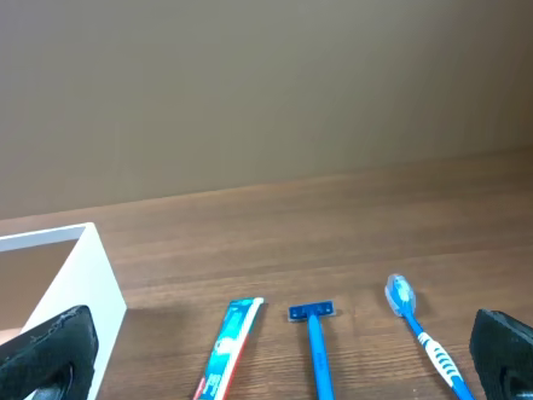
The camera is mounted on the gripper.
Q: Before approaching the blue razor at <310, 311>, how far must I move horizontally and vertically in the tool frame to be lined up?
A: 1.3 cm to the right / 18.0 cm down.
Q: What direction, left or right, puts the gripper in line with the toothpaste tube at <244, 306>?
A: Left.
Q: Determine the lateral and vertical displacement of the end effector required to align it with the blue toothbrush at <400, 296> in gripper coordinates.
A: 9.2 cm to the right / 16.1 cm down.
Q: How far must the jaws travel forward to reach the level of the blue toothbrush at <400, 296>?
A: 19.8 cm.
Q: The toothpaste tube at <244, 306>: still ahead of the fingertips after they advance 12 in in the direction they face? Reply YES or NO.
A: NO.
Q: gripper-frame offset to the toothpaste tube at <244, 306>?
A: 4.7 cm to the left / 18.3 cm down / 21.0 cm forward.
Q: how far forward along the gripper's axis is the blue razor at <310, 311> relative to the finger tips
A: 20.0 cm.
